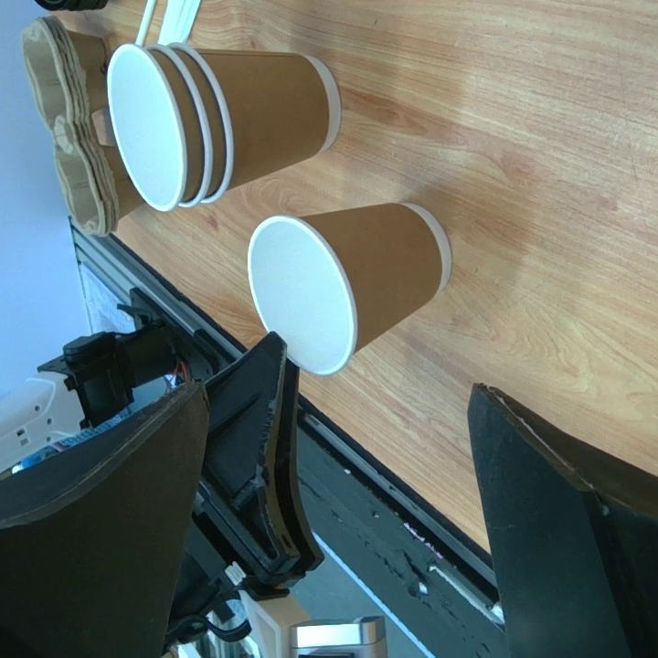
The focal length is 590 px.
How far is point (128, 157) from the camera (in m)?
0.35
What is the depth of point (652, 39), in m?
0.23
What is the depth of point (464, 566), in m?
0.44
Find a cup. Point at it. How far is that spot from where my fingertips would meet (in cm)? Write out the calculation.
Where the fingertips would meet: at (335, 394), depth ≈ 14.9 cm
Cup: at (347, 266), depth ≈ 28.2 cm
Forward = object depth - fingertip depth = 28.2 - 14.9 = 13.3 cm
Right of the fingertips ≈ 0.5 cm
Down from the fingertips ≈ -4.6 cm
Straight-line distance = sqrt(forward^2 + right^2 + down^2) = sqrt(13.3^2 + 0.5^2 + (-4.6)^2) = 14.1 cm
